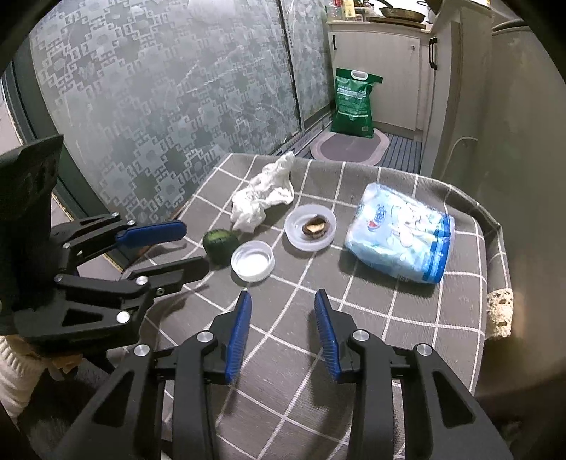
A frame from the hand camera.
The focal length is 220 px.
What depth does the camera see the point at column 205, row 371 at?
=> roughly 2.4in
Give me the range from the camera to the point at column 253, row 319.
=> roughly 5.1in
distance camera the point at column 383, row 102
=> roughly 39.7in
